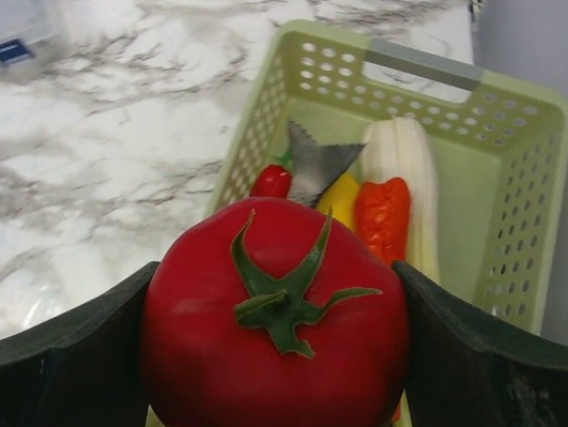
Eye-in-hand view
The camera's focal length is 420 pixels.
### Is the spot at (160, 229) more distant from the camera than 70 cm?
No

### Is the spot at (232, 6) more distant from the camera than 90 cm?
No

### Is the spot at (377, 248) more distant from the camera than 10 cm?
Yes

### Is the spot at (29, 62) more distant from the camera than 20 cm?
Yes

